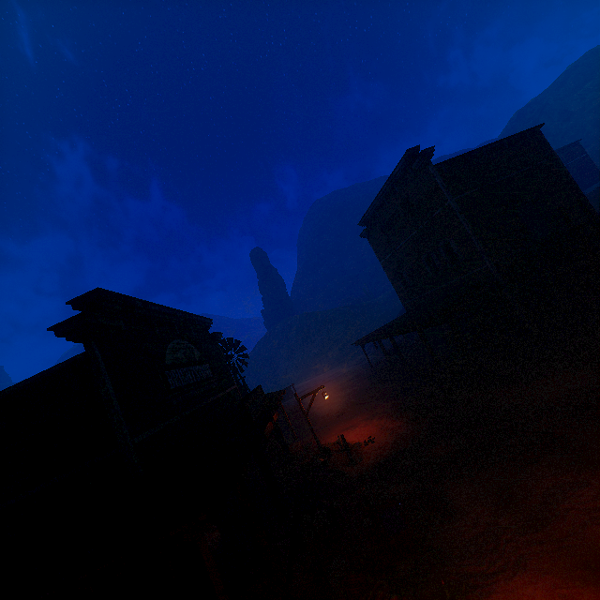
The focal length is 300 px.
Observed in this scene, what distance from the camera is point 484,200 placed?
16609mm

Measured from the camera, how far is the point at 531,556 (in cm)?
560

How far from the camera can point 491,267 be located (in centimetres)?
1570

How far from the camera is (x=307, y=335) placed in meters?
66.2

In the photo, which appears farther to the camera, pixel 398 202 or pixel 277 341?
pixel 277 341

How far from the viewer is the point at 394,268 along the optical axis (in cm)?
2436

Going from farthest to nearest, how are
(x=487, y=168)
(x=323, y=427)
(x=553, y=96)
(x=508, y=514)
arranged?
(x=553, y=96)
(x=323, y=427)
(x=487, y=168)
(x=508, y=514)

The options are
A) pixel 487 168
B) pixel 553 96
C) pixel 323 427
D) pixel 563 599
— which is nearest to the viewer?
pixel 563 599

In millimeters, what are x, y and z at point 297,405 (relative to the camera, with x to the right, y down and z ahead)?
(-195, 8767, 24938)

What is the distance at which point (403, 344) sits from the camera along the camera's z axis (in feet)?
90.8

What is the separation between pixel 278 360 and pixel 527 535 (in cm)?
6829

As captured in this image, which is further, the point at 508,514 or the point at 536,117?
the point at 536,117

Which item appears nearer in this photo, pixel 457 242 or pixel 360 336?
pixel 457 242

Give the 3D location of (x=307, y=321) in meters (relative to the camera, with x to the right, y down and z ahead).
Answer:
(1.65, 4.94, 70.19)

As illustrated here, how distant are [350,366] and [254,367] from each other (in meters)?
41.0

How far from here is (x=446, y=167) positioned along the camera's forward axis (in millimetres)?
16797

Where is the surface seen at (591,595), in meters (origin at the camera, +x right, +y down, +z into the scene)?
(4.46, 4.54, 4.60)

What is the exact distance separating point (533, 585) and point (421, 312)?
16.1 m

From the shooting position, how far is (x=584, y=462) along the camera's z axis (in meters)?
7.11

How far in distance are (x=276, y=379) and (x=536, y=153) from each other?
6044cm

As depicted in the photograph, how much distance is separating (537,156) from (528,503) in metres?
19.4

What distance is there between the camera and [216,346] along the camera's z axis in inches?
645

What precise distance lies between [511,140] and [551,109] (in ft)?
250
